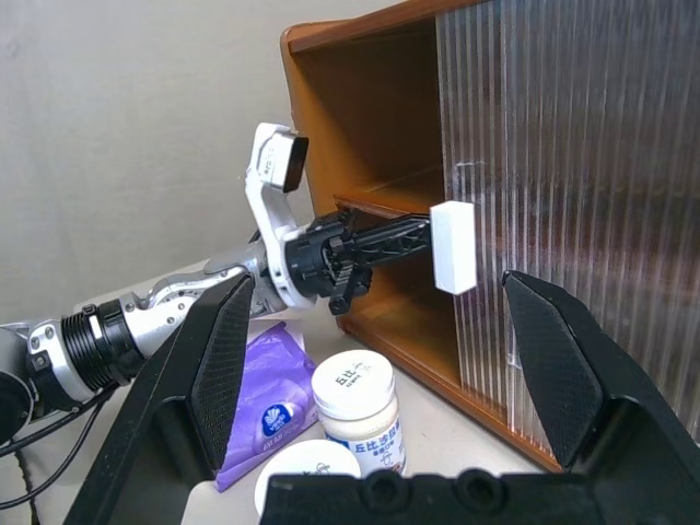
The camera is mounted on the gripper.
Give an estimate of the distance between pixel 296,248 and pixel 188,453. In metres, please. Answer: Straight line: 0.224 metres.
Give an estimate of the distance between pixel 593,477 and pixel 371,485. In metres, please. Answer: Straight line: 0.040 metres.
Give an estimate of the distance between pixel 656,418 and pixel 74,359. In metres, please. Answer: Straight line: 0.307 metres.
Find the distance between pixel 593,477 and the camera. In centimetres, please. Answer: It's about 7.3 centimetres away.
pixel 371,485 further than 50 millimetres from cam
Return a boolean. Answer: true
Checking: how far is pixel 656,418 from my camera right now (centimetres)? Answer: Approximately 6.3 centimetres.
